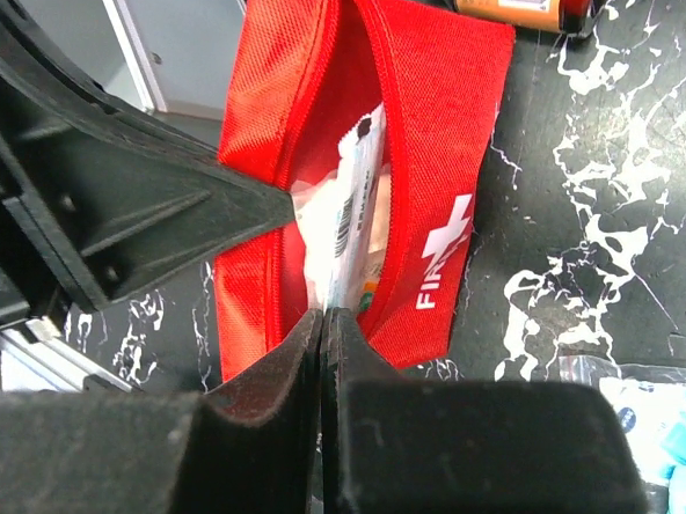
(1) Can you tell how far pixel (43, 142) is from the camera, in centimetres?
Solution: 14.2
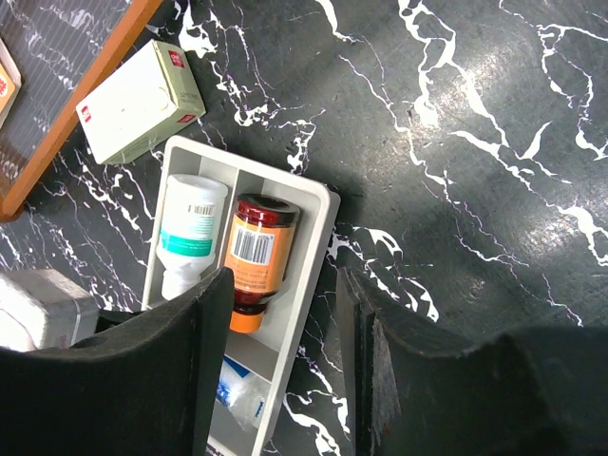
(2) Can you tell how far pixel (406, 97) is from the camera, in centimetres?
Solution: 23.6
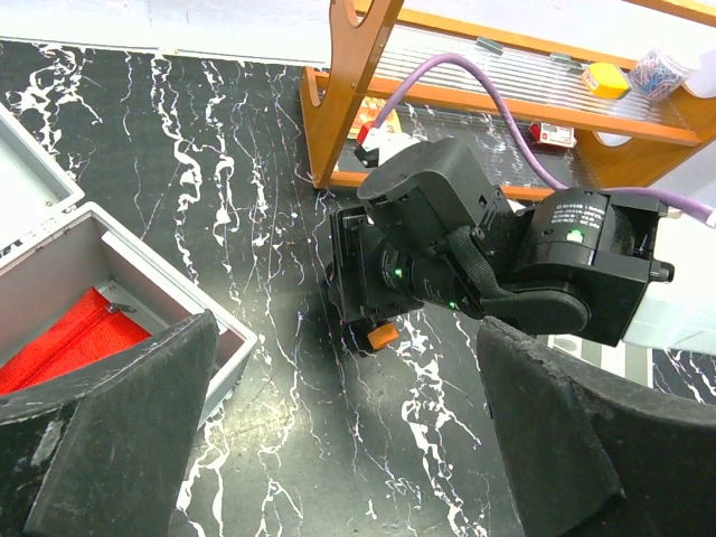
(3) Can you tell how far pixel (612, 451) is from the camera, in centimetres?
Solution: 7.2
